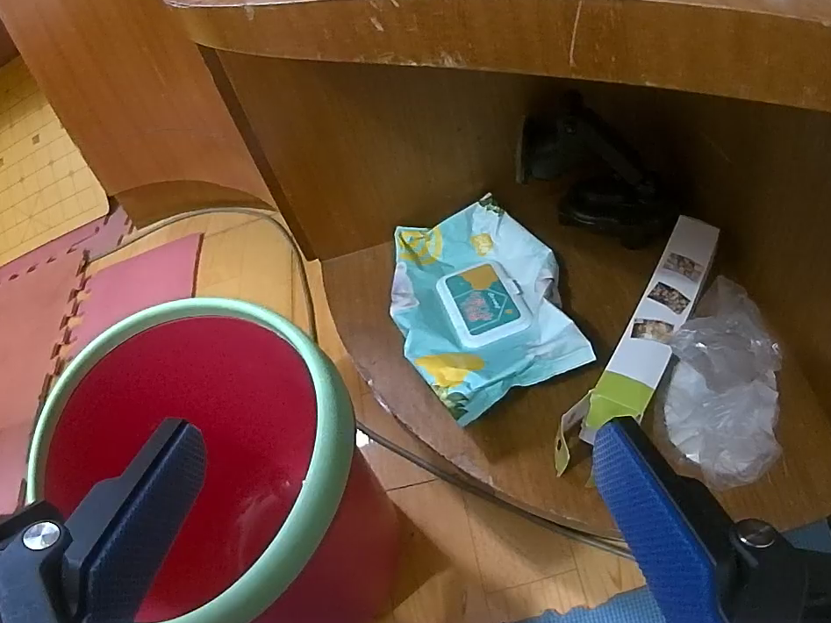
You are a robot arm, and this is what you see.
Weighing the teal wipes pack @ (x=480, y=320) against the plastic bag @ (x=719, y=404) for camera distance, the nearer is the plastic bag.
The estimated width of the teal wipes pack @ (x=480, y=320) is 13.6 centimetres.
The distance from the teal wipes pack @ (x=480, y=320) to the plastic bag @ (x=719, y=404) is 20.5 centimetres.
